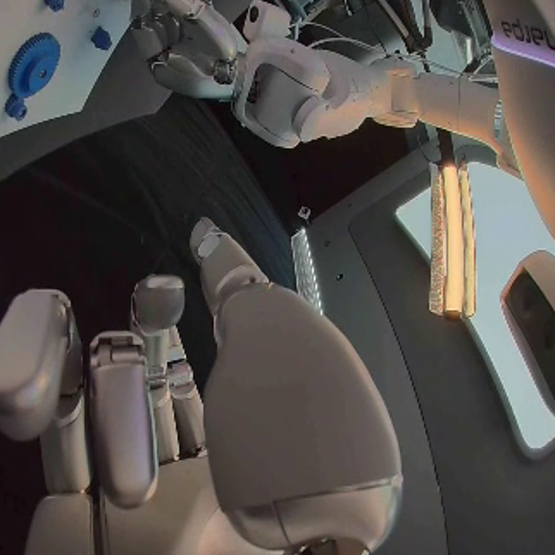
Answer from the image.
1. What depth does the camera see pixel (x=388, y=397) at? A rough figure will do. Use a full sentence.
The depth of pixel (x=388, y=397) is 58 in.
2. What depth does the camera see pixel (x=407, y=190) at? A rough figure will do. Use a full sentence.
The depth of pixel (x=407, y=190) is 97 in.
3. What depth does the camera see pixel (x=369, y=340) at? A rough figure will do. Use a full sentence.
The depth of pixel (x=369, y=340) is 70 in.
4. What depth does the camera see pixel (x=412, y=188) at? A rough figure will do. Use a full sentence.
The depth of pixel (x=412, y=188) is 96 in.
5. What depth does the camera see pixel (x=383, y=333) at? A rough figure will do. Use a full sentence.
The depth of pixel (x=383, y=333) is 69 in.
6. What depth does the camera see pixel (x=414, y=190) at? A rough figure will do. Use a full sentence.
The depth of pixel (x=414, y=190) is 95 in.
